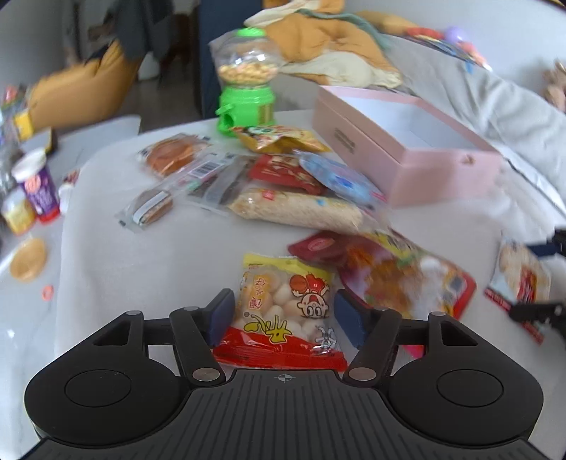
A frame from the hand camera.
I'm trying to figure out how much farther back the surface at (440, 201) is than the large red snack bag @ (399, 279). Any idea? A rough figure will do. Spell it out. eleven centimetres
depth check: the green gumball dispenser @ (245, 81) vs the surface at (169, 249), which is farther the green gumball dispenser @ (245, 81)
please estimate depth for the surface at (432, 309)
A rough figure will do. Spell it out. fourteen centimetres
